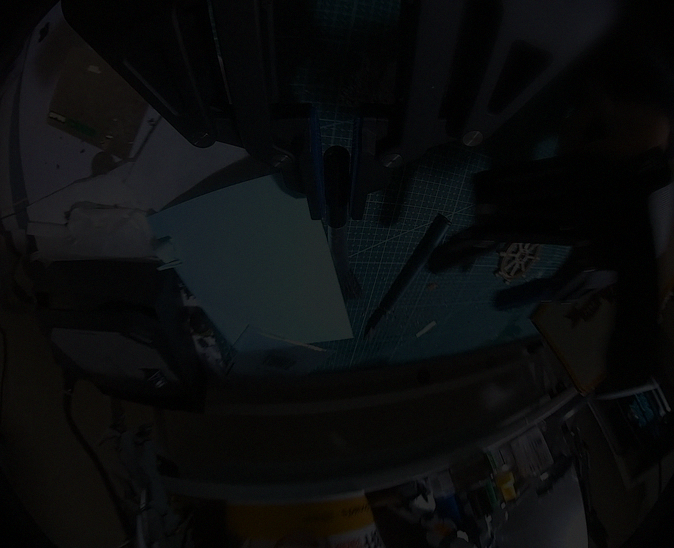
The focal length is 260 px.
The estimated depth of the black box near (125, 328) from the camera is 120 millimeters.
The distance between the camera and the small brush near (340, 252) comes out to 176 millimeters.
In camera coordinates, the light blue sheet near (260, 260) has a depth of 172 millimeters.
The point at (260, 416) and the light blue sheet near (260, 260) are 219 millimeters apart.
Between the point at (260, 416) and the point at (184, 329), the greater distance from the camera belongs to the point at (260, 416).
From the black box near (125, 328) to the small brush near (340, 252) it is 154 millimeters.
